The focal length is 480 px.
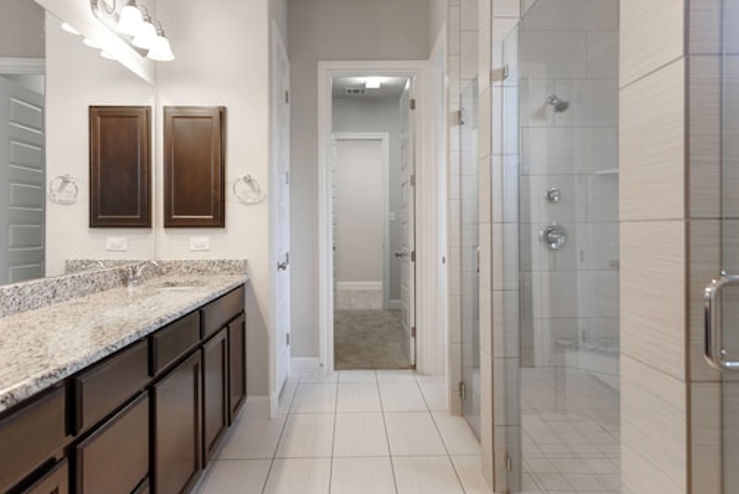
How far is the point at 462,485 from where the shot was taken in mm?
2104

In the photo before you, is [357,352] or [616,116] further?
[357,352]

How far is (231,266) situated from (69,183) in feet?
3.14

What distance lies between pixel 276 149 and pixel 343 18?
1316 millimetres

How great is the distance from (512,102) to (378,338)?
324cm

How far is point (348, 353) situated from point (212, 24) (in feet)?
9.25

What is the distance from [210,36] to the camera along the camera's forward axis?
8.95ft

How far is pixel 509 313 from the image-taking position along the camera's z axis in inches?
78.3

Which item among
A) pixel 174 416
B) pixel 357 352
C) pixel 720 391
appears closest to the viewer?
pixel 720 391

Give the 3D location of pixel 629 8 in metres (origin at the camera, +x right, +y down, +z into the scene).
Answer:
(0.56, -0.52, 1.04)

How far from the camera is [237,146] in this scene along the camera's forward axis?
277cm

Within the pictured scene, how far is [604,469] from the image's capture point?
52.3 inches

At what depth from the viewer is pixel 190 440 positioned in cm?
183

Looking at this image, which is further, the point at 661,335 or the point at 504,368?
the point at 504,368

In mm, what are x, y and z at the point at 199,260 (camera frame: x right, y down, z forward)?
(-989, 79, 2762)

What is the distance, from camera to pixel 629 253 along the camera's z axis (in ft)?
3.48

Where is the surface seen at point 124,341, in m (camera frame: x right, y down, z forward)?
(-0.65, 0.25, 1.25)

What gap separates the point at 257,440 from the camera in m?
2.54

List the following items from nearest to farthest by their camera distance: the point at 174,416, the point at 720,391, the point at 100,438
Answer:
1. the point at 720,391
2. the point at 100,438
3. the point at 174,416

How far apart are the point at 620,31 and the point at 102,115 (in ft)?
7.47

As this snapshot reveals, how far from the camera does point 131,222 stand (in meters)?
2.56

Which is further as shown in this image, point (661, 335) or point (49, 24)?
point (49, 24)

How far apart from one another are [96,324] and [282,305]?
72.8 inches
